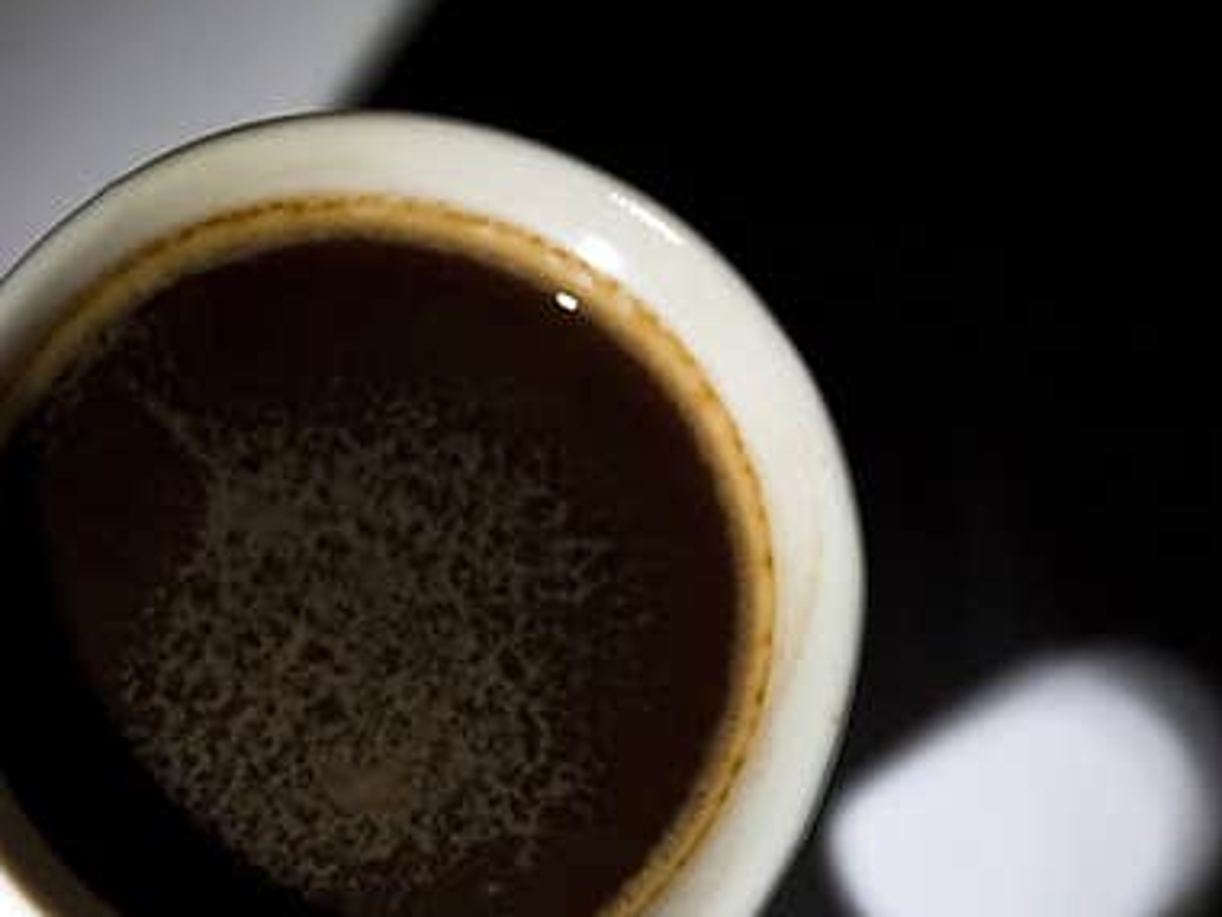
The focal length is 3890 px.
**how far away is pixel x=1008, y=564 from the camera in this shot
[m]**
About 0.382 meters

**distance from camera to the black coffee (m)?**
About 0.334 meters

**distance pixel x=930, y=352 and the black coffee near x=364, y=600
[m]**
About 0.076 meters

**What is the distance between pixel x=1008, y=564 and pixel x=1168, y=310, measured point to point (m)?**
About 0.030 meters

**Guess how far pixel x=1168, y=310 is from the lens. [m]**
About 0.386 meters

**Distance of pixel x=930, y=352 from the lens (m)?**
About 0.385 meters

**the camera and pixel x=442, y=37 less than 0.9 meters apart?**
Yes

